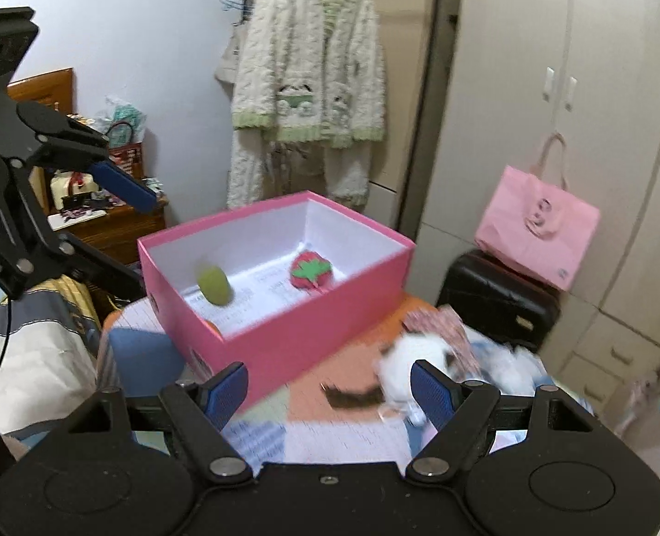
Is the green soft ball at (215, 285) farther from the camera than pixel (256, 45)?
no
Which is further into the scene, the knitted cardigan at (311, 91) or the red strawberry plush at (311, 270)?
the knitted cardigan
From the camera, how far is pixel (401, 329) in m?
0.463 metres
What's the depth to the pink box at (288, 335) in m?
0.317 metres
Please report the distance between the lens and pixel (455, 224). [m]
1.124 metres
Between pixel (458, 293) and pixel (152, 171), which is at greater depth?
pixel (152, 171)
